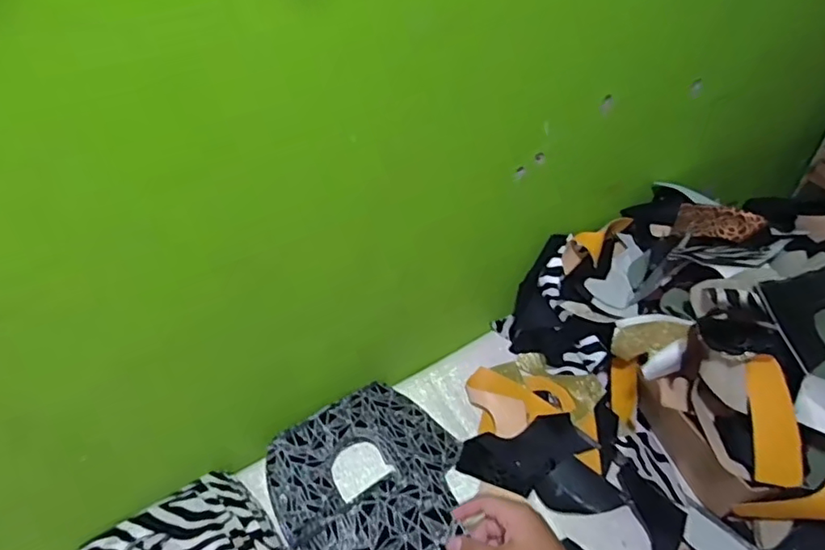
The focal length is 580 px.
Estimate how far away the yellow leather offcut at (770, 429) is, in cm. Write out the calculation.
Endpoints: (768, 355), (779, 486)
Actual size ~ 12.4 cm
Size in pixels = sqrt((779 - 768)**2 + (486 - 355)**2) = 131 px
Depth = focal length * actual size / size in pixels = 580 * 12.4 / 131 = 54.9 cm
